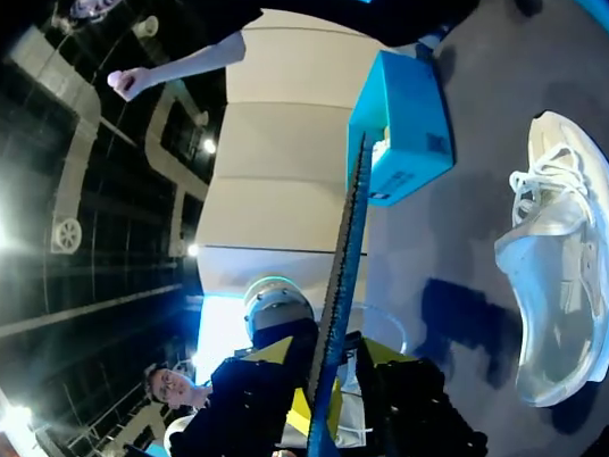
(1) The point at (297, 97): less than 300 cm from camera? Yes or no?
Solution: Yes
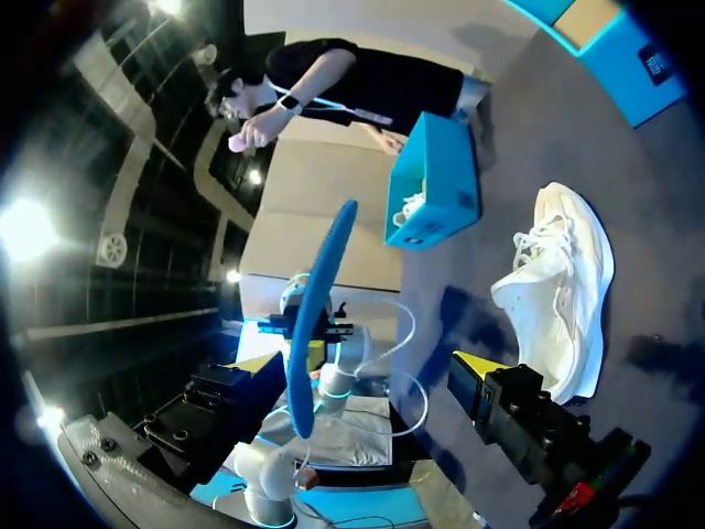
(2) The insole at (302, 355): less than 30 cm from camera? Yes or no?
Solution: Yes
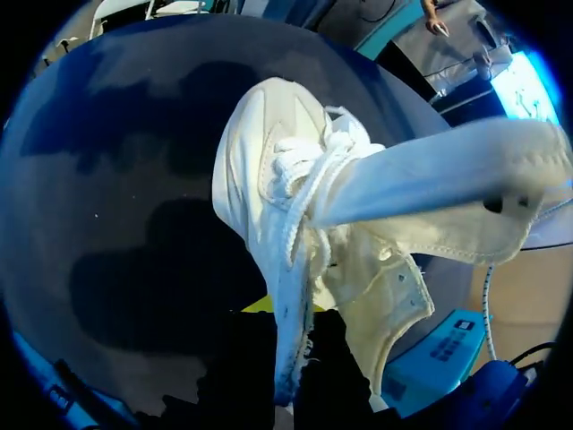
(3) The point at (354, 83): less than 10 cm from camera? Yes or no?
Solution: No
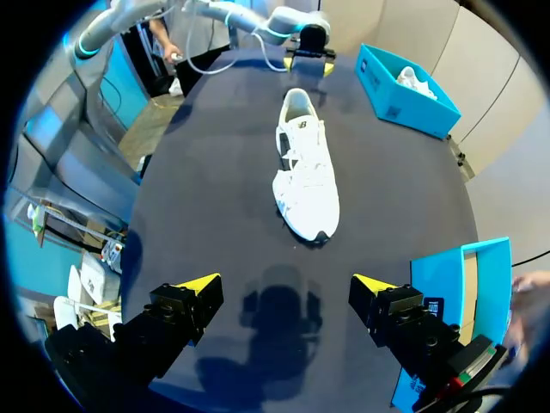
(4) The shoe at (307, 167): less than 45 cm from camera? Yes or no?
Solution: Yes
